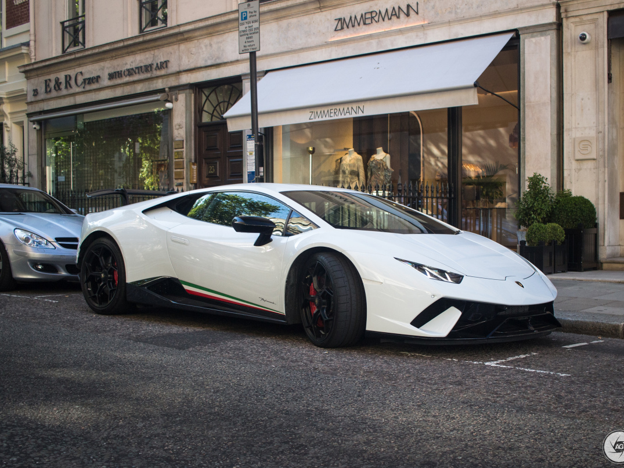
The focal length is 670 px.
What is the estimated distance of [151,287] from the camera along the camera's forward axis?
6.21 meters

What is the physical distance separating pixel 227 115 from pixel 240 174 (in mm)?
2207

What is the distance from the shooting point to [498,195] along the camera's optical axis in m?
11.9

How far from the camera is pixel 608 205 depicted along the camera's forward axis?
10.4 m

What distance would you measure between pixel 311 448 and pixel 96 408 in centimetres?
126

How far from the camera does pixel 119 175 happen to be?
1840 centimetres

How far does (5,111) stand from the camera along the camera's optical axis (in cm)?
2157

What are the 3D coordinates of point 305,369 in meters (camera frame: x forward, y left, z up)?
(4.40, 0.05, -0.88)

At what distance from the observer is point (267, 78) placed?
14.6 metres

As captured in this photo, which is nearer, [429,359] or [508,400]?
[508,400]

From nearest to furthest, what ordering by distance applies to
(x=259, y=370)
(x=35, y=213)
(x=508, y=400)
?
(x=508, y=400), (x=259, y=370), (x=35, y=213)

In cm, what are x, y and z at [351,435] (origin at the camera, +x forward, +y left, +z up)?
(311, -18, -93)

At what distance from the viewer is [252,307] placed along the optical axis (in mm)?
5445

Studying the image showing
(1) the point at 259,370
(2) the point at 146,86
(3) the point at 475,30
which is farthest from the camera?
(2) the point at 146,86

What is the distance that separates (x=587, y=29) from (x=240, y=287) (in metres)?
7.83

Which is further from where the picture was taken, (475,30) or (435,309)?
(475,30)

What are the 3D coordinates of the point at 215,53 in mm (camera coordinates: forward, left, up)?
(15665, 2252, 4201)

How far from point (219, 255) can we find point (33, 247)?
376 cm

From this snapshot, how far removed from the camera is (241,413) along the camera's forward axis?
345cm

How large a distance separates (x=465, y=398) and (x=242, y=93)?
1261 centimetres

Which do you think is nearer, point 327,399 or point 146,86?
point 327,399

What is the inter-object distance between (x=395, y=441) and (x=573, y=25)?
9.44 meters

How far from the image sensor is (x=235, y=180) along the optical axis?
15849 mm
